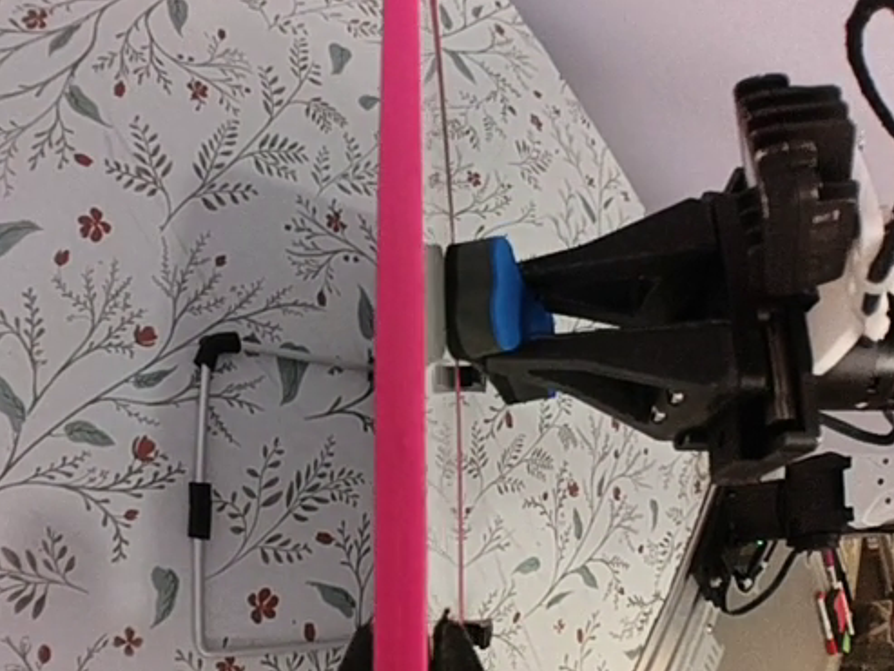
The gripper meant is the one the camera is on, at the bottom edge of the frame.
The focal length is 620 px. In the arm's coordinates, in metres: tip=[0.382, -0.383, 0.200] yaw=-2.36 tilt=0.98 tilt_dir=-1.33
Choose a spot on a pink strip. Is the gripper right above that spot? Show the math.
Pink strip: at (399, 448)
Spot straight below the gripper: (138, 572)
Offset right in the picture ≈ -0.021 m (as if seen from straight overhead; perspective puts the point's pixel right of the landing spot)
Offset up in the picture ≈ 0.028 m
Picture right, in the arm's axes = (cos(yaw), sin(yaw)) = (cos(-2.36), sin(-2.36)) = (-0.710, -0.704)
Picture up, in the arm's axes = (-sin(yaw), cos(yaw)) = (0.704, -0.710)
Move = offset right * picture right + offset up * picture up = -0.021 * (-0.710, -0.704) + 0.028 * (0.704, -0.710) = (0.035, -0.005) m
New position = tip + move = (0.382, -0.383) + (0.035, -0.005) = (0.417, -0.388) m
Distance to move = sqrt(0.035^2 + (-0.005)^2) = 0.035 m
Lined up (within 0.02 m)? 0.035 >= 0.02, so no
